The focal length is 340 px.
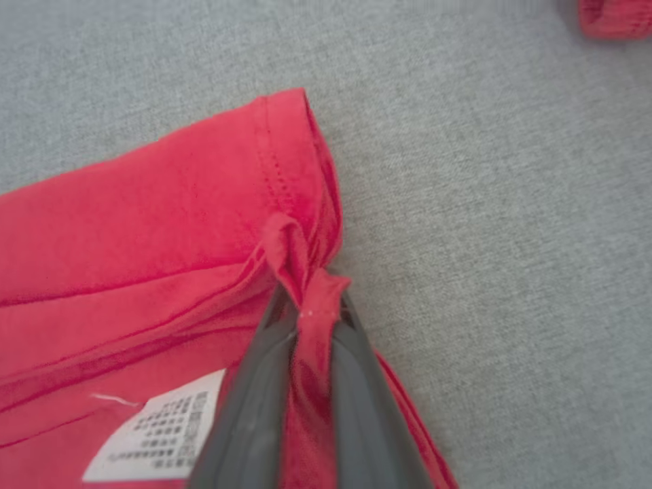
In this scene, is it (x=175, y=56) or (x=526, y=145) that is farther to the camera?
(x=175, y=56)

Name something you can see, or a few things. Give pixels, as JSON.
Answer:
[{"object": "white care label", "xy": [158, 435]}]

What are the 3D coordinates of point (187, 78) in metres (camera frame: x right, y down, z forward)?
(-0.052, -0.063, 0.130)

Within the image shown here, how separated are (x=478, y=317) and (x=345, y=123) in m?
0.078

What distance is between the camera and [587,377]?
0.320 feet

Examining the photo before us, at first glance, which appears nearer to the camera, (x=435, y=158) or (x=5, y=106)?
(x=435, y=158)

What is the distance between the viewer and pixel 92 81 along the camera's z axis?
0.443 ft

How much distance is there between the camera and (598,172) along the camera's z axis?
4.31 inches

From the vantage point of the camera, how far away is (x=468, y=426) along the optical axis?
3.82 inches

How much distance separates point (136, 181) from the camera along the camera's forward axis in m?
0.112

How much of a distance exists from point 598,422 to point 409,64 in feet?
0.433

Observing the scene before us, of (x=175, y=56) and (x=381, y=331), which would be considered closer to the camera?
(x=381, y=331)

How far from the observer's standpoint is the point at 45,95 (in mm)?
136

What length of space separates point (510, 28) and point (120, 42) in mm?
151

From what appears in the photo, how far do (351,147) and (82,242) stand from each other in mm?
97

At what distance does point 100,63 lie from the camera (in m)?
0.137

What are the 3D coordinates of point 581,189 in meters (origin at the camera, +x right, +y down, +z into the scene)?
(0.082, -0.018, 0.109)

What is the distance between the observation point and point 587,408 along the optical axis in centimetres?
9.6
